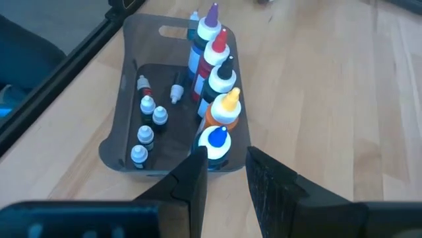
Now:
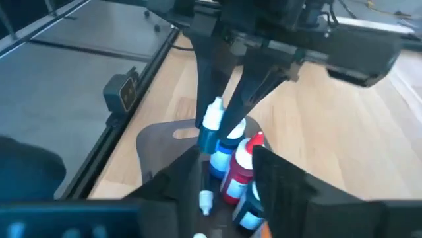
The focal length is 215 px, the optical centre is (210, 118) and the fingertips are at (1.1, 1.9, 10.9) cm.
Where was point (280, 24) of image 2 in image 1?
out of view
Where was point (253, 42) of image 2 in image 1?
out of view
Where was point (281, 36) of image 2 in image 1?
out of view
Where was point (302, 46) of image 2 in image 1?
out of view
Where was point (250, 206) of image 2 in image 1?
[205, 95]
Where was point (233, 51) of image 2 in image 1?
out of view
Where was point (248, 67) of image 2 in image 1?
out of view
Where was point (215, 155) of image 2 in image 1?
[192, 56]
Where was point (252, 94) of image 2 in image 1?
out of view
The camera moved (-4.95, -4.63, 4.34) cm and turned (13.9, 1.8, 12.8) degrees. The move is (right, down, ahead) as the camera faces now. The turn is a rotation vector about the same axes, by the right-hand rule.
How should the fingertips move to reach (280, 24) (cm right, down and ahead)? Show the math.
Same point in image 1: out of view, so can't triangulate
Depth by eye ~ 13.9 cm
Right of the camera = (x - centre x) * depth / focal length = (280 - 210) * 13.9 / 215 = 4.5 cm
Down from the camera = (y - centre y) * depth / focal length = (24 - 118) * 13.9 / 215 = -6.1 cm
Offset = (right, down, depth) - fingertips = (4.5, -6.1, 13.9) - (1.1, 1.9, 10.9) = (3.4, -8.0, 3.0) cm
Would the fingertips close on that exact spot? no
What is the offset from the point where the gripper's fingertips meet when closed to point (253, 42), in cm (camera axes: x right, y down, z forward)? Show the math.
Same point in image 1: out of view, so can't triangulate
Depth by eye ~ 15.1 cm
Right of the camera = (x - centre x) * depth / focal length = (253 - 210) * 15.1 / 215 = 3.0 cm
Down from the camera = (y - centre y) * depth / focal length = (42 - 118) * 15.1 / 215 = -5.3 cm
Offset = (right, down, depth) - fingertips = (3.0, -5.3, 15.1) - (1.1, 1.9, 10.9) = (1.9, -7.2, 4.2) cm
Would the fingertips close on that exact spot? no
